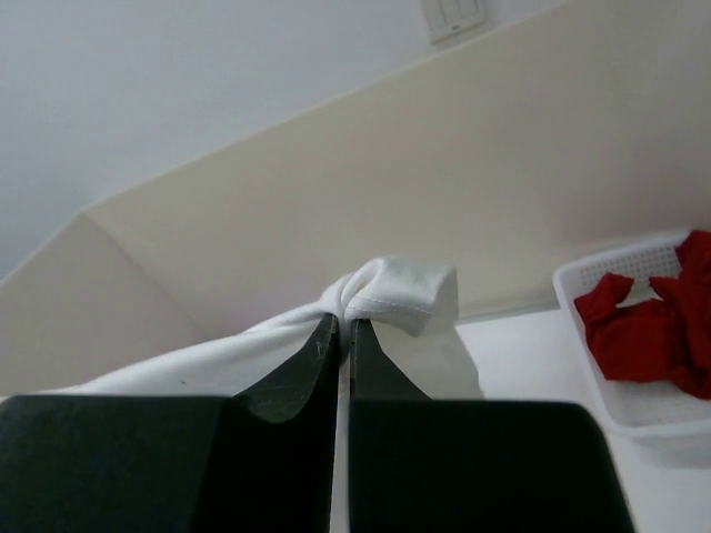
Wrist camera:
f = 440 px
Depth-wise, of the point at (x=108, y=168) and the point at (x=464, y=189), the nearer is the point at (x=464, y=189).
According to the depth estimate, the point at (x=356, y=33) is 25.7 inches from the camera.
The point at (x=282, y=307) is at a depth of 41.6 inches.
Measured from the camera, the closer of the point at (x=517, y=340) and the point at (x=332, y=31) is the point at (x=332, y=31).
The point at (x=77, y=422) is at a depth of 1.3 inches.
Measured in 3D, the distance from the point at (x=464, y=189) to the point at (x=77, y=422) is 30.0 inches.
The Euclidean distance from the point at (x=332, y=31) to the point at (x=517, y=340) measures 25.5 inches.
